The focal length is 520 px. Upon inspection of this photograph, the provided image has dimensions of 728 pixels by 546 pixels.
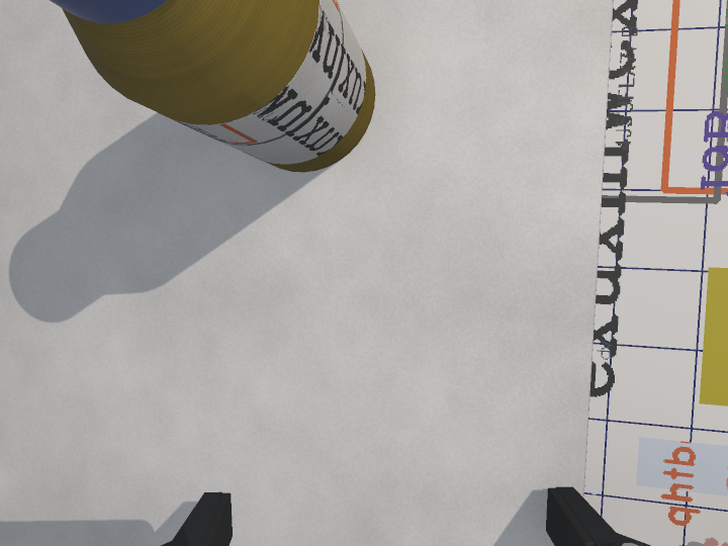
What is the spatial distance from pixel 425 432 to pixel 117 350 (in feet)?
0.355

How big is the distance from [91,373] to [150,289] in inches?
1.49

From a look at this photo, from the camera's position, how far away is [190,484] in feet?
0.574

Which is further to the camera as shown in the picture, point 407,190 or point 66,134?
point 66,134

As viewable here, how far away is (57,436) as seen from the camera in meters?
0.185

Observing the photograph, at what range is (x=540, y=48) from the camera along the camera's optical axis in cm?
14.8

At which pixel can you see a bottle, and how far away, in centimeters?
[238,71], 8.9 centimeters

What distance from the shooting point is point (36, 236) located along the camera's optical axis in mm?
184

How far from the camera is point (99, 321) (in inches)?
7.08

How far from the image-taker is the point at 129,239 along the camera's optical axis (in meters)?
0.177

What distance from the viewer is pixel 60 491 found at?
0.608 ft

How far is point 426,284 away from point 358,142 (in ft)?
0.159

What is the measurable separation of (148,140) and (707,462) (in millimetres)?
196

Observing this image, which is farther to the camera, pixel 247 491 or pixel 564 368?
pixel 247 491

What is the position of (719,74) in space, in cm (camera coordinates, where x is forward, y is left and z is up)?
(13.9, -9.6, 5.4)

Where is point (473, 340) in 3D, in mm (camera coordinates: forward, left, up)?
(155, -33, -20)

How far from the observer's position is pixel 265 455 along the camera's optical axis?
169 mm
